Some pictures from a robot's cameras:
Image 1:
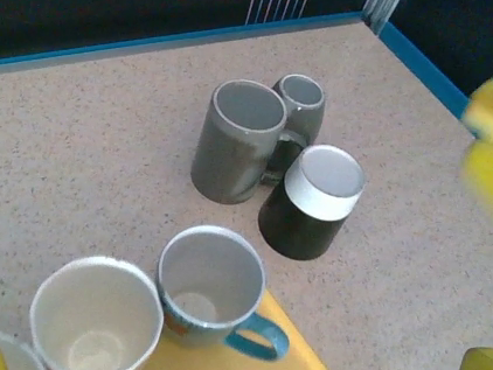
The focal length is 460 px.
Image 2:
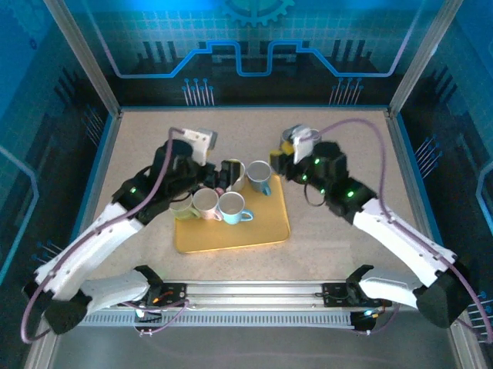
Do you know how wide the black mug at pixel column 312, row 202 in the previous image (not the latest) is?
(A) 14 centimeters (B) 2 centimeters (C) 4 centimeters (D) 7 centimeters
D
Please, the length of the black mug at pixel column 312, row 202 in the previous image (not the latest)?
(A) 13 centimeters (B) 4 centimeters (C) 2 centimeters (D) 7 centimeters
A
